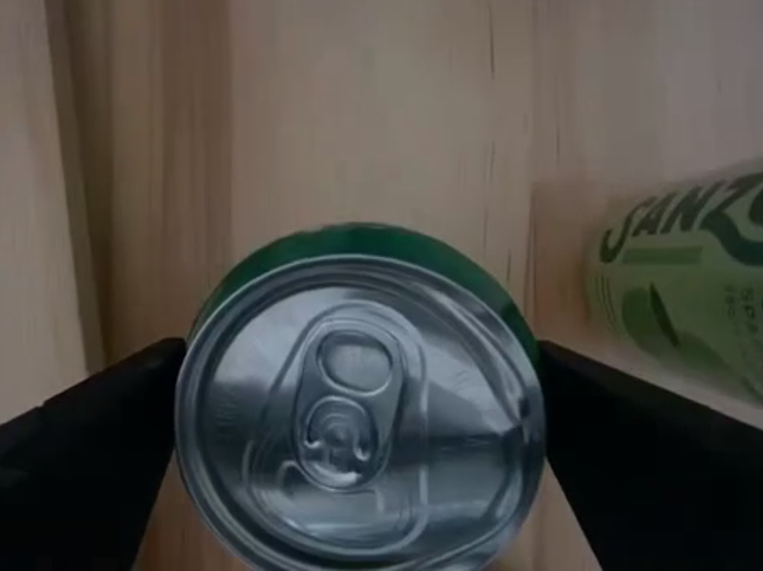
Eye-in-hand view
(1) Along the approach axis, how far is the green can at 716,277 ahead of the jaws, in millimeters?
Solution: 13mm
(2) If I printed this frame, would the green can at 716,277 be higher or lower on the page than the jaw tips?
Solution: Higher
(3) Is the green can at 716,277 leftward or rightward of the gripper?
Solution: Right
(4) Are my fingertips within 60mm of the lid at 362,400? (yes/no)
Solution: Yes
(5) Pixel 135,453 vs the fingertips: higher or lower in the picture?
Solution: Lower
